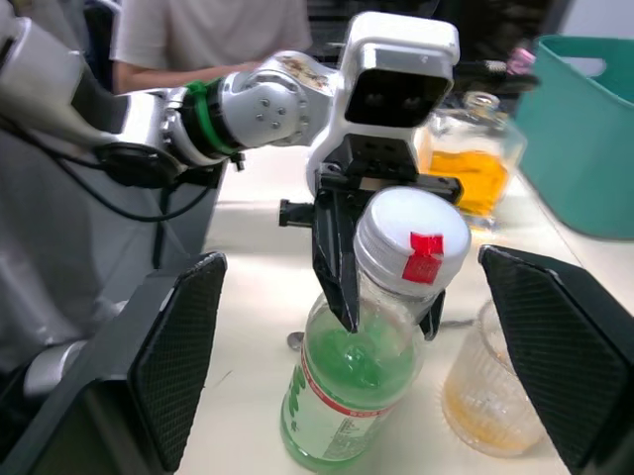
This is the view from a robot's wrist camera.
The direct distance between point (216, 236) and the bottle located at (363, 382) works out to 26.1 cm.
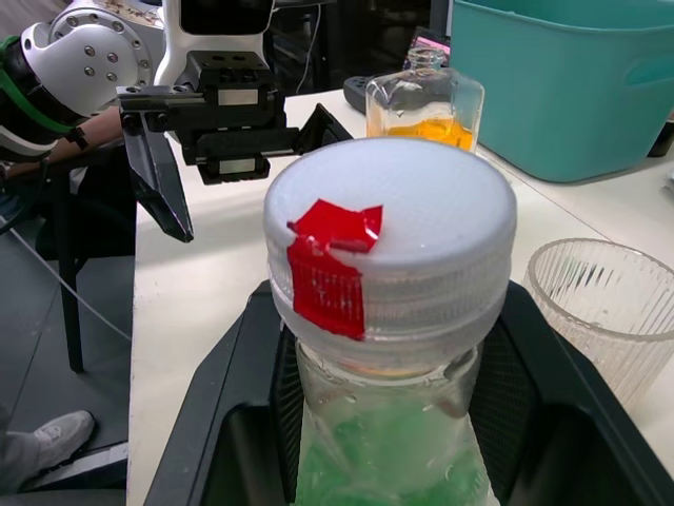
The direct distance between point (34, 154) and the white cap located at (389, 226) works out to 31.0 cm.
